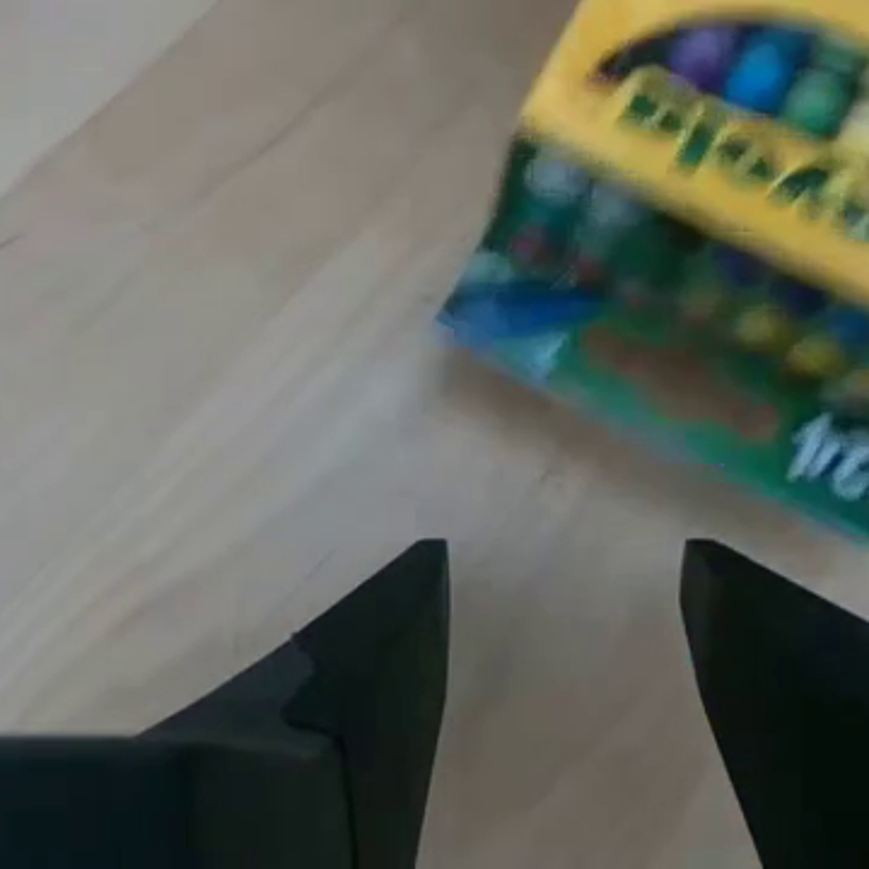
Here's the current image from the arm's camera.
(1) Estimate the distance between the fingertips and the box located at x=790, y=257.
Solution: 5.1 centimeters
